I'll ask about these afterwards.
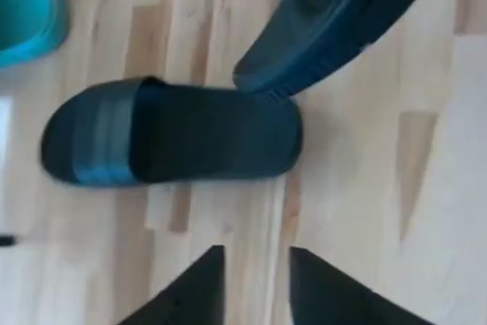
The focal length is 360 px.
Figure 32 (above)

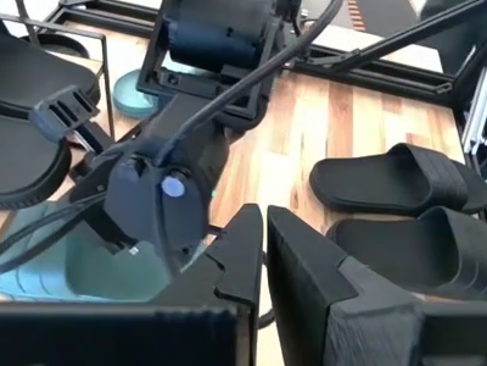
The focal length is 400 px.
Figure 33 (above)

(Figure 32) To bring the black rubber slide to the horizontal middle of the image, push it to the right.
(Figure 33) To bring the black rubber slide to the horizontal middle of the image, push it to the left.
